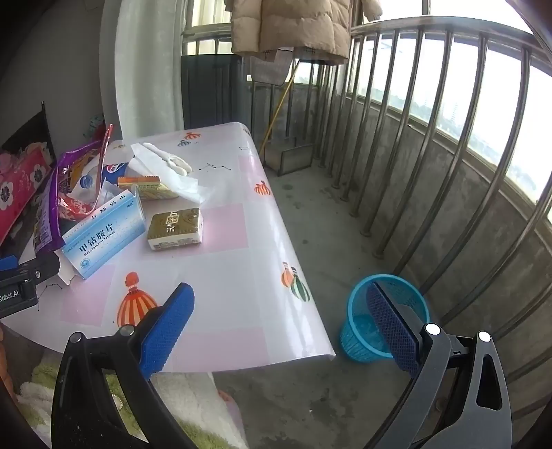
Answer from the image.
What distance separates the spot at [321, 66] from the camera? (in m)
1.285 m.
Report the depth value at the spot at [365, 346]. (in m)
0.454 m.
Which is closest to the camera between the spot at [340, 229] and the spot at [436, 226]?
The spot at [436, 226].
